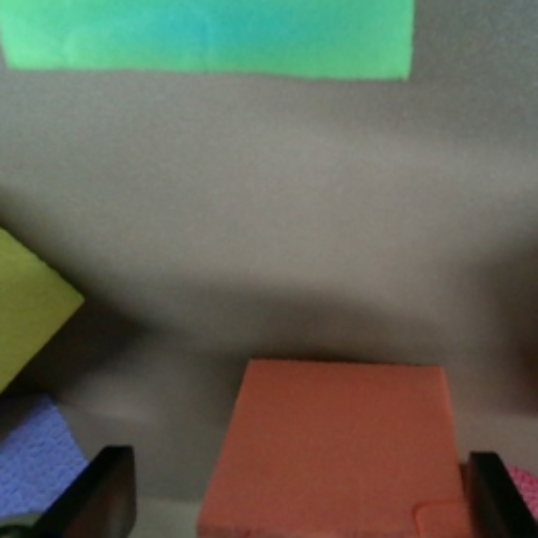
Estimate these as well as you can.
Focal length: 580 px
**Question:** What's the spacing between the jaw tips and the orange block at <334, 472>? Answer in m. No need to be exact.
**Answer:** Around 0.03 metres, I'd say.

